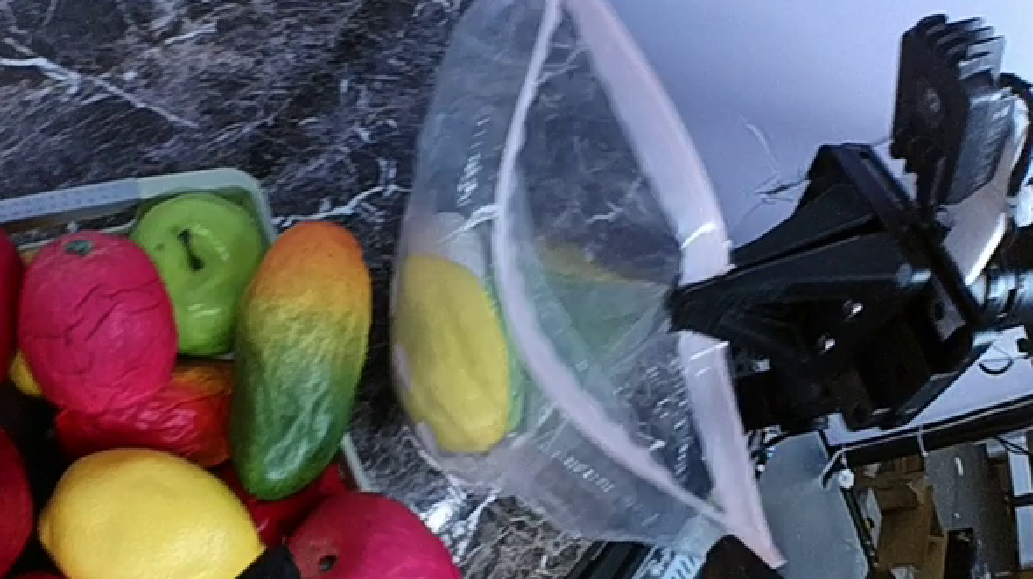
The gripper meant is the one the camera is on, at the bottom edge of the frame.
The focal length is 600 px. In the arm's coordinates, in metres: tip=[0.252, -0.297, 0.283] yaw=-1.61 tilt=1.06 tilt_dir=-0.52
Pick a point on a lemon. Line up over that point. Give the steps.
Lemon: pixel (146, 532)
Where the gripper would land: (193, 531)
Gap right in the image ≈ -0.042 m
Gap up in the image ≈ -0.001 m
Image right, in the arm's axes = (cos(yaw), sin(yaw)) = (cos(-1.61), sin(-1.61)) = (-0.039, -0.999)
Image up, in the arm's axes = (-sin(yaw), cos(yaw)) = (0.999, -0.039)
Move = gap right × image right + gap up × image up = -0.042 × (-0.039, -0.999) + (-0.001) × (0.999, -0.039) = (0.001, 0.042) m
New position = tip + move = (0.252, -0.297) + (0.001, 0.042) = (0.253, -0.255) m
Distance to move = √(0.001² + 0.042²) = 0.042 m
Lined up to begin with (within 0.02 m)? 0.042 ≥ 0.02, so no
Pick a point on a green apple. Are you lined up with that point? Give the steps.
Green apple: pixel (203, 244)
Where the gripper would land: (193, 531)
Gap right in the image ≈ -0.033 m
Gap up in the image ≈ 0.125 m
Image right, in the arm's axes = (cos(yaw), sin(yaw)) = (cos(-1.61), sin(-1.61)) = (-0.039, -0.999)
Image up, in the arm's axes = (-sin(yaw), cos(yaw)) = (0.999, -0.039)
Move = gap right × image right + gap up × image up = -0.033 × (-0.039, -0.999) + 0.125 × (0.999, -0.039) = (0.126, 0.028) m
New position = tip + move = (0.252, -0.297) + (0.126, 0.028) = (0.378, -0.269) m
Distance to move = √(0.126² + 0.028²) = 0.129 m
Lined up (within 0.02 m)? 0.129 ≥ 0.02, so no
